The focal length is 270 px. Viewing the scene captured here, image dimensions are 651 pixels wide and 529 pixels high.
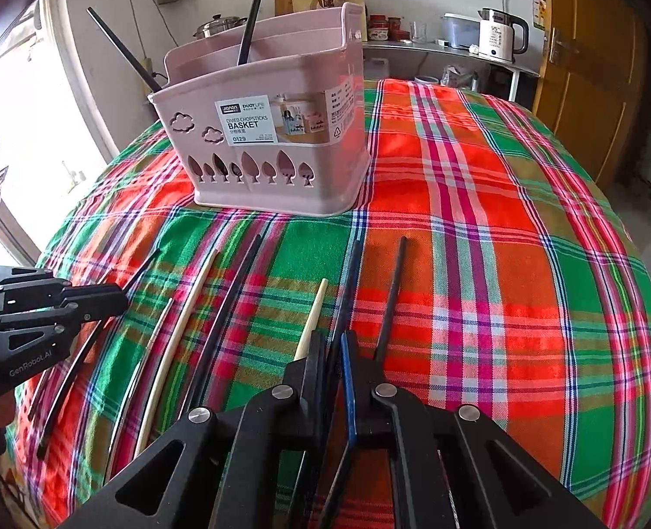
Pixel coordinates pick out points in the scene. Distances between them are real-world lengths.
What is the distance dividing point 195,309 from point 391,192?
0.507 ft

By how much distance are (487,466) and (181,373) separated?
5.69 inches

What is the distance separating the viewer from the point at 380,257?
0.154 meters

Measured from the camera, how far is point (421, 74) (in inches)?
43.23

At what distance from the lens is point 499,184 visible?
0.185 meters

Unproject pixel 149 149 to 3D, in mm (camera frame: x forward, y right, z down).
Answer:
(337, -286, -188)

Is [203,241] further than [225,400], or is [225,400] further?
[203,241]

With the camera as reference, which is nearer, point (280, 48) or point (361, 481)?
point (361, 481)

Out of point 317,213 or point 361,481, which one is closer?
point 361,481

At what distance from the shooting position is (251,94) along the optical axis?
0.124 metres

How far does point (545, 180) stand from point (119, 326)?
0.387m

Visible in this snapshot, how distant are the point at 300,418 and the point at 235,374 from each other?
0.217 feet

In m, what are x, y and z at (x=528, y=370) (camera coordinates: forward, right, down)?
(0.100, 0.104, 0.054)

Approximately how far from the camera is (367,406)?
0.073 m

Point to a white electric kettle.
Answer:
(501, 34)

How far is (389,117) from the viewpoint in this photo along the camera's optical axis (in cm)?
28.0

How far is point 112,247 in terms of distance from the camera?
198 millimetres

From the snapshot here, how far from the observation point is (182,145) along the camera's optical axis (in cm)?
17.0
